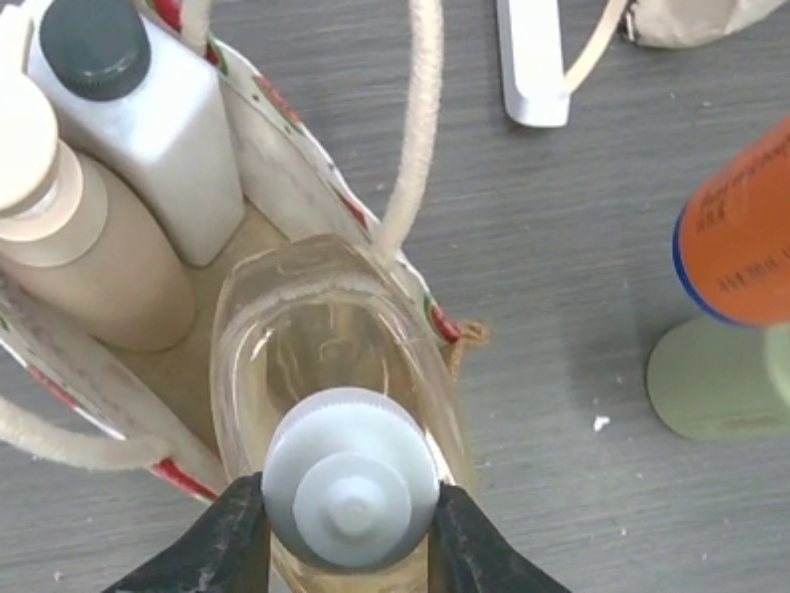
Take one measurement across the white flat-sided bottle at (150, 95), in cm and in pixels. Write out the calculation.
True size ~ 5.3 cm
Edges: (91, 154), (193, 53)
Size in the image = sqrt((193 - 91)**2 + (154 - 53)**2) = 144 px
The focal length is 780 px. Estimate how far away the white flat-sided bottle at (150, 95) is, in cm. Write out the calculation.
Depth = focal length * true size / size in the image = 780 * 5.3 / 144 = 28.7 cm
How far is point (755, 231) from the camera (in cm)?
19.8
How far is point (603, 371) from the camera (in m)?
0.448
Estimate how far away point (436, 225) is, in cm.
44.8
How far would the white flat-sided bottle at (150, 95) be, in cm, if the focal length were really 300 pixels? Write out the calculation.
Depth = focal length * true size / size in the image = 300 * 5.3 / 144 = 11.0 cm
